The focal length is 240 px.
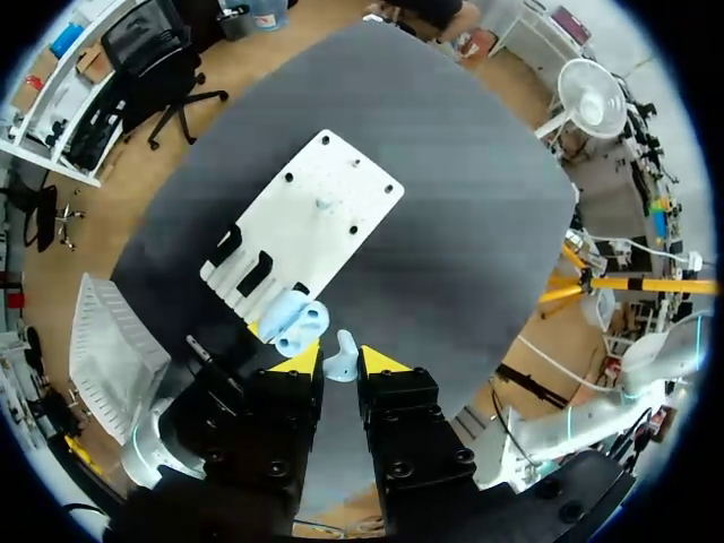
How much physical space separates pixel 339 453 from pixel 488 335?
32.9cm

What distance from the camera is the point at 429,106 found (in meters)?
0.35

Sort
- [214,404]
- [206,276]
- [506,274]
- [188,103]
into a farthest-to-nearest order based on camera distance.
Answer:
[188,103] > [506,274] > [206,276] > [214,404]

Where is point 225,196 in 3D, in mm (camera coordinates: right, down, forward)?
(-190, -104, 326)

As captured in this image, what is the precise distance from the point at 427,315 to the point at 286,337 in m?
0.23

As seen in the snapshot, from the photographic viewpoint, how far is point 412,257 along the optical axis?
338 mm

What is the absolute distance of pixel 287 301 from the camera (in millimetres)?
170

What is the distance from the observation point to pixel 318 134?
1.101ft

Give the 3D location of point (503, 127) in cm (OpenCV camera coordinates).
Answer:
(32.5, -28.5, 36.2)

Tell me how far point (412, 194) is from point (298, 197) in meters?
0.17

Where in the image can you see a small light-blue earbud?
(341, 356)

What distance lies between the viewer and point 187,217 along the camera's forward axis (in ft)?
1.05

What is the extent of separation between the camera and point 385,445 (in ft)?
0.18

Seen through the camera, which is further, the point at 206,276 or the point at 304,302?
the point at 206,276

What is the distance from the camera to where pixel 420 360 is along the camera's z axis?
0.34 m

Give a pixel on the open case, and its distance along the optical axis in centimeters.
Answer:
(292, 320), 17.3 centimeters

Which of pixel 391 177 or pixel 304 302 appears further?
pixel 391 177

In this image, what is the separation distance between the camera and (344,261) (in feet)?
1.07

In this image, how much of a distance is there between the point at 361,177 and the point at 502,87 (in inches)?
84.59
